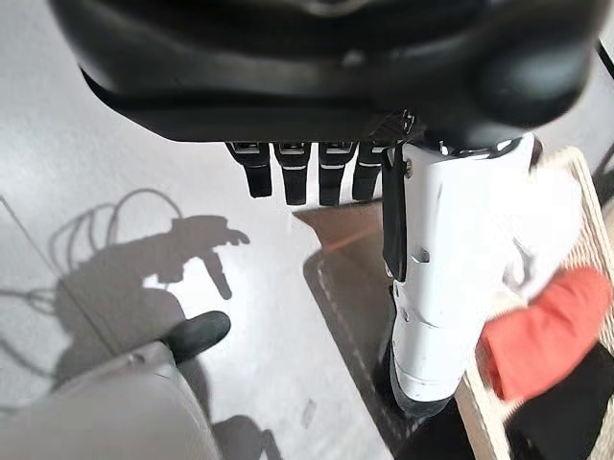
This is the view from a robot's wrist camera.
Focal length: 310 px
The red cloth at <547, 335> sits 0.396 metres from the camera.
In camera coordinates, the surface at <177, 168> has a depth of 0.575 metres.
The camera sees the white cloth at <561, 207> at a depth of 0.375 metres.
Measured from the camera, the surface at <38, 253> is 0.479 metres away.
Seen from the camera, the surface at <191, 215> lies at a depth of 0.569 metres.
